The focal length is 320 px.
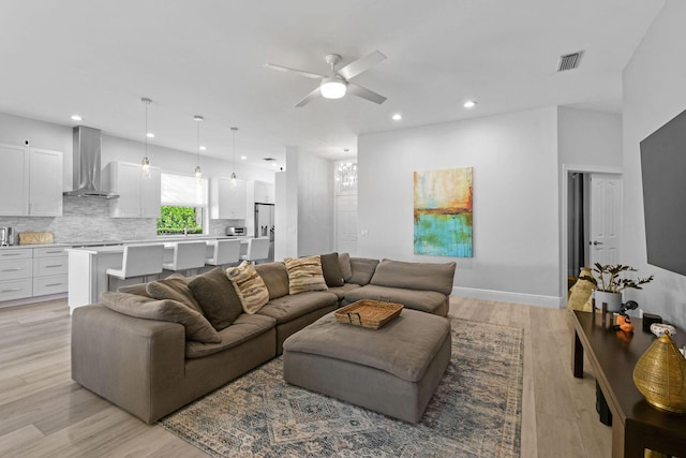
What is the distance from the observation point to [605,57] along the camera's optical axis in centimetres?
322

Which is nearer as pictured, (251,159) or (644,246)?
(644,246)

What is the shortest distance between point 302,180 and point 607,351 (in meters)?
5.95

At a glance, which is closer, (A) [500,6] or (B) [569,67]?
(A) [500,6]

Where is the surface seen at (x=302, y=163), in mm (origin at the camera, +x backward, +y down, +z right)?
(-7039, -1420, -873)

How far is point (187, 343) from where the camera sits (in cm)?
219

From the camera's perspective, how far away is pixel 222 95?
167 inches

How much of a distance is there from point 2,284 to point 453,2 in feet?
21.3

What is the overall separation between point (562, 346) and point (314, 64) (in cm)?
378

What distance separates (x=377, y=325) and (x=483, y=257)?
131 inches

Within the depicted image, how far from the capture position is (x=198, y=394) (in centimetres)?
220

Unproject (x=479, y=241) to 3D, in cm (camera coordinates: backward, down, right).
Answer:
(-507, 20, 214)

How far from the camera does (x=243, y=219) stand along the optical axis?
8.56m

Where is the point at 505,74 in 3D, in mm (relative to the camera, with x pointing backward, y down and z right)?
(-3615, -1721, 1811)

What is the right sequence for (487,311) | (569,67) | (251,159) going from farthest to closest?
(251,159)
(487,311)
(569,67)

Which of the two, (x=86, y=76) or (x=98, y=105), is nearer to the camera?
(x=86, y=76)

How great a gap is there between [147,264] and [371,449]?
12.6ft

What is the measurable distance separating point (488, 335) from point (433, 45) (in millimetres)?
2970

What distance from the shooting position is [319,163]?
764 centimetres

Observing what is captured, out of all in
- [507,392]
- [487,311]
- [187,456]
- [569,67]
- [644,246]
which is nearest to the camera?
[187,456]

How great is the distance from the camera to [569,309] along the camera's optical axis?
11.1ft

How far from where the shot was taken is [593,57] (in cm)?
323

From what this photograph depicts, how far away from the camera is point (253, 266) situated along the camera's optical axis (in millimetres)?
3490
